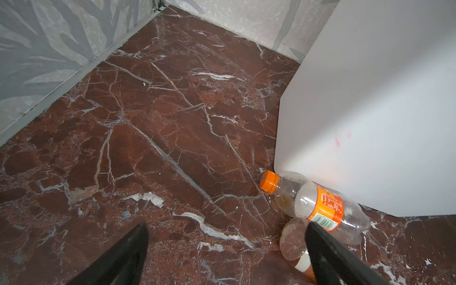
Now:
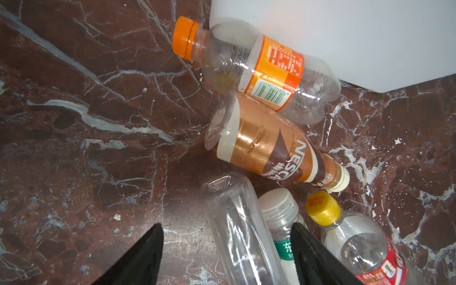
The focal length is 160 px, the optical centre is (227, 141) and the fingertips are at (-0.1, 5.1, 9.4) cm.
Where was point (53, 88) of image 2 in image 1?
[187, 204]
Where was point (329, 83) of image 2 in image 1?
[361, 217]
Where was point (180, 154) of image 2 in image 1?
[258, 260]
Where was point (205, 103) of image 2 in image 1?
[273, 219]
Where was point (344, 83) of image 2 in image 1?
[366, 207]
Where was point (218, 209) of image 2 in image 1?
out of view
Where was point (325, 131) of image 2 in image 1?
[362, 247]
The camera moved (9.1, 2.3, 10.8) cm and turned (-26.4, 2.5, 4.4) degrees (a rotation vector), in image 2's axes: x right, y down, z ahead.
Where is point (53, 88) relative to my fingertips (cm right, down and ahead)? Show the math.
Same point in image 1: (187, 204)
Lens distortion: small
With the camera's turn undone = (187, 204) rotated by (26.4, -2.5, -4.4) degrees = (184, 130)
Shift in x = 184 - 53 = 131 px
Pixels from centre = 184 - 227 = -43 px
Depth = (focal length × move right - pixels from centre × move ahead) / shift = (160 × 9.1 - (-43) × 10.8) / 131 = (1456 - (-464.4)) / 131 = 1920.4 / 131 = 14.7 cm
Right of the camera ≈ -16.0 cm
Down from the camera ≈ -4.6 cm
Offset = (right, down, depth) - fingertips = (-16.0, -4.6, 14.7) - (-0.1, 5.1, 9.4) = (-15.9, -9.7, 5.3) cm
Between the fingers? no
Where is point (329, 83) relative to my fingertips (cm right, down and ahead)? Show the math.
Same point in image 1: (361, 217)
Lens distortion: small, but non-square pixels can throw off triangulation
Depth ≈ 14.8 cm
Right of the camera ≈ 9.5 cm
Down from the camera ≈ -5.0 cm
Offset = (right, down, depth) - fingertips = (9.5, -5.0, 14.8) - (-0.1, 5.1, 9.4) = (9.6, -10.1, 5.4) cm
Between the fingers? no
